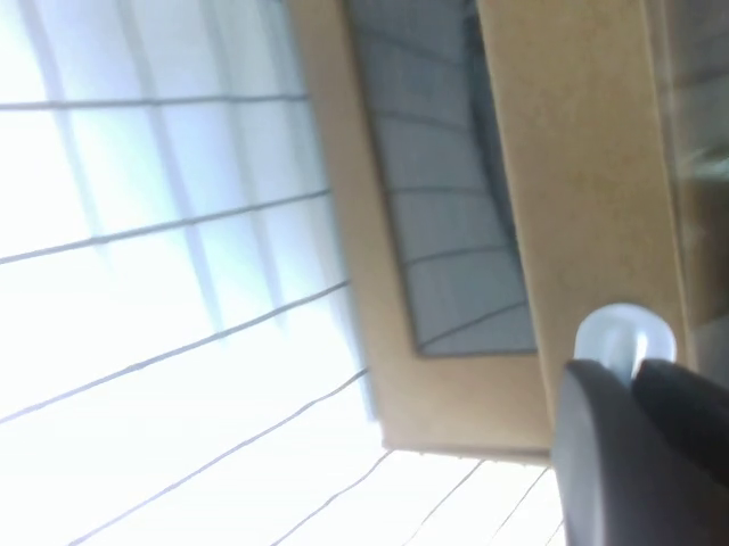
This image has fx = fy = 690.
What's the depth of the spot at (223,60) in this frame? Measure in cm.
roughly 29.9 cm
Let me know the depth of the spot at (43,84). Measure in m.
roughly 0.236 m
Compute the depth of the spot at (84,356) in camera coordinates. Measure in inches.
roughly 9.4 in
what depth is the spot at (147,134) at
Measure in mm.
roughly 266 mm
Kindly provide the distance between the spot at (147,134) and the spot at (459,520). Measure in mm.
roughly 288 mm
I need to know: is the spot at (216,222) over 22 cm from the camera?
yes
